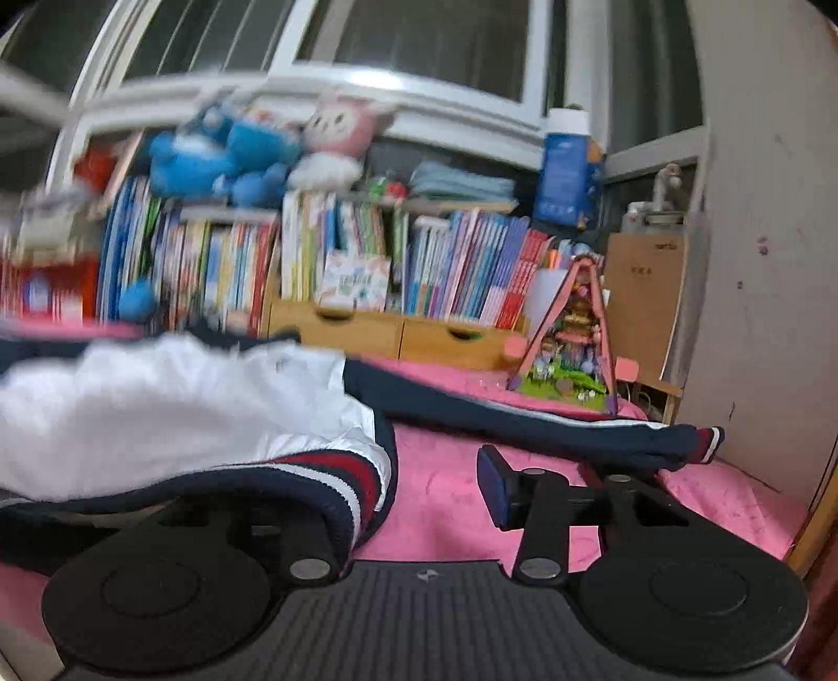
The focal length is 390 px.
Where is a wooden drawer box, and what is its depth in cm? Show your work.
Pixel: (350, 332)
Opposite edges: (270, 320), (401, 338)
Span in the image = sqrt((401 - 270)^2 + (338 - 320)^2) = 132 px
Physical span: about 23.0 cm
Distance from the camera = focal length * physical span / span in the image = 390 * 23.0 / 132 = 68.0 cm
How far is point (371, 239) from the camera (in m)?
0.70
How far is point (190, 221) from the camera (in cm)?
59.2
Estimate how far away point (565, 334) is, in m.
0.57
